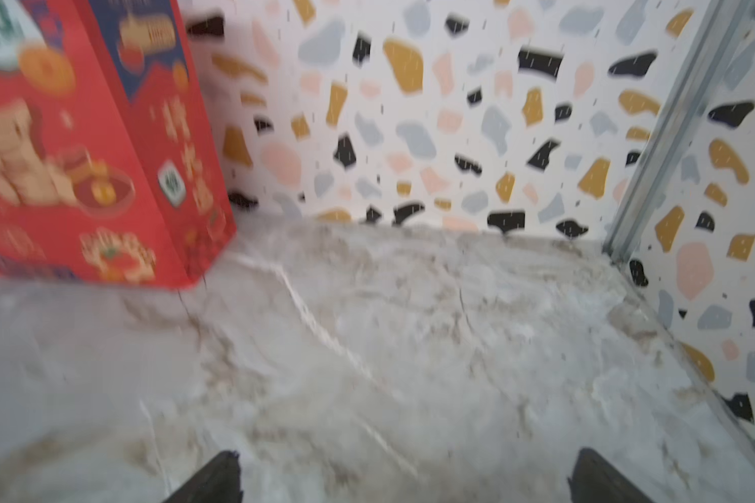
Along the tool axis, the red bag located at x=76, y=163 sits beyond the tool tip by 8.2 in.
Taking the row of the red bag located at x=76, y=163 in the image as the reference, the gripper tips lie below it.
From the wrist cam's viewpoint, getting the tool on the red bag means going up.
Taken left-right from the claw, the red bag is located 10.3 in left.
